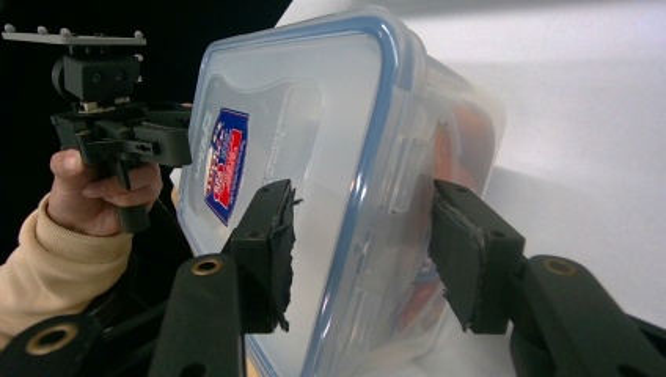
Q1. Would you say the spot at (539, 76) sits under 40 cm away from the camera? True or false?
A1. True.

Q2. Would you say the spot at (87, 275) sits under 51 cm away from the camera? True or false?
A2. True.

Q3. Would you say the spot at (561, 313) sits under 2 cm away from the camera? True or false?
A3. False.

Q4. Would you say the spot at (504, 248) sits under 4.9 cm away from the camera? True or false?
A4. False.

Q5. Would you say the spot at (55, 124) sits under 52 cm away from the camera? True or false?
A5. True.

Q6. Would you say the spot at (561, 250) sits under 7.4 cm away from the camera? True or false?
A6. False.

